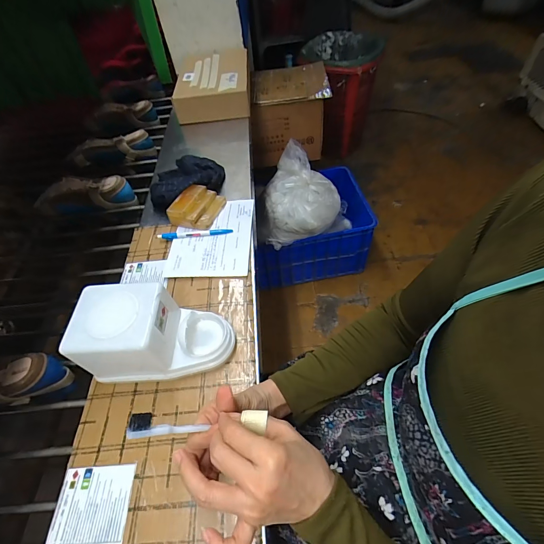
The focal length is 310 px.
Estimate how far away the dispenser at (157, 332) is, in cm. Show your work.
Edge pixels: (59, 343), (235, 337)
Actual size across the line of sight ≈ 23.7 cm
Size in the image = √((235 - 59)² + (343 - 337)²) = 176 px
Depth = focal length × actual size / size in the image = 310 × 23.7 / 176 = 41.7 cm
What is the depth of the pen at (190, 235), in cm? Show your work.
Edge pixels: (157, 237), (232, 232)
Actual size across the line of sight ≈ 14.4 cm
Size in the image = √((232 - 157)² + (237 - 232)²) = 75 px
Depth = focal length × actual size / size in the image = 310 × 14.4 / 75 = 59.5 cm
